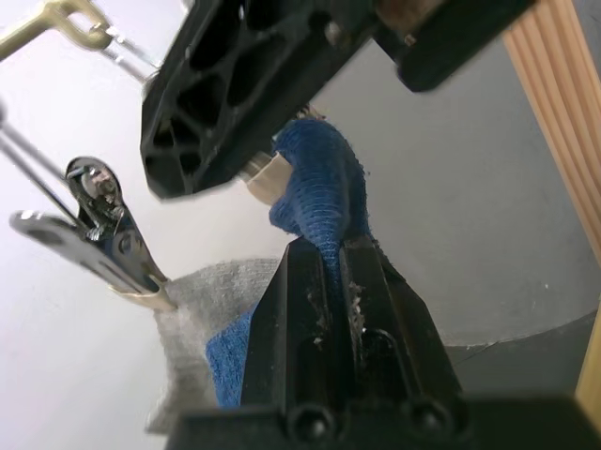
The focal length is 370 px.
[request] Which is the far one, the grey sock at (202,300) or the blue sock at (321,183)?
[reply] the grey sock
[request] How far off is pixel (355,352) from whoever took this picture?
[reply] 6.4 cm
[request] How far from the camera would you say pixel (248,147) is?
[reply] 7.7 cm
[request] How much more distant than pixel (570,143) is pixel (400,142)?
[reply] 40.3 cm
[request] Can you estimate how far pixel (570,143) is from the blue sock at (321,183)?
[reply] 27.4 cm
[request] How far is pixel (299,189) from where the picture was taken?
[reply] 10.5 cm
